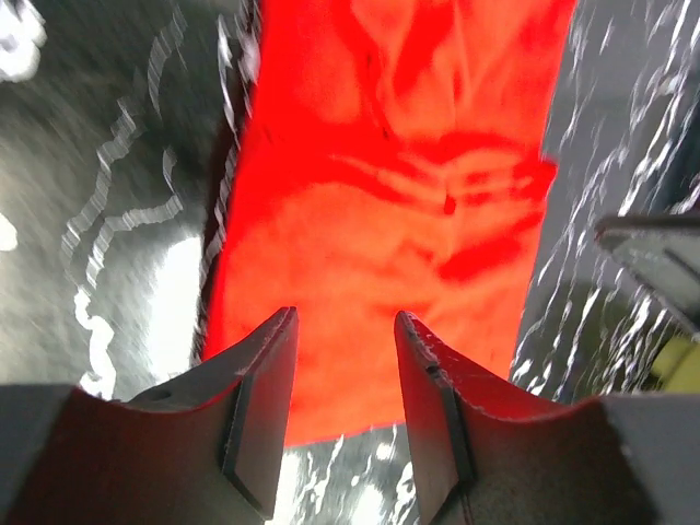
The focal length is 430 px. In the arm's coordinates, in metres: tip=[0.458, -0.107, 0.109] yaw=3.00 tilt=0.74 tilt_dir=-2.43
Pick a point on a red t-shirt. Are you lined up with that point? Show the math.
Red t-shirt: pixel (405, 186)
Going straight down, the gripper lands at: (263, 257)
Gap right in the image ≈ 0.086 m
Gap up in the image ≈ 0.030 m
Image right, in the arm's axes = (cos(yaw), sin(yaw)) = (cos(3.00), sin(3.00)) = (-0.990, 0.141)
Image up, in the arm's axes = (-sin(yaw), cos(yaw)) = (-0.141, -0.990)
Move = gap right × image right + gap up × image up = 0.086 × (-0.990, 0.141) + 0.030 × (-0.141, -0.990) = (-0.089, -0.018) m
Goal = tip + move = (0.458, -0.107) + (-0.089, -0.018) = (0.369, -0.125) m
Distance to move = √((-0.089)² + (-0.018)²) = 0.091 m
Lined up (within 0.02 m)? 0.091 ≥ 0.02, so no
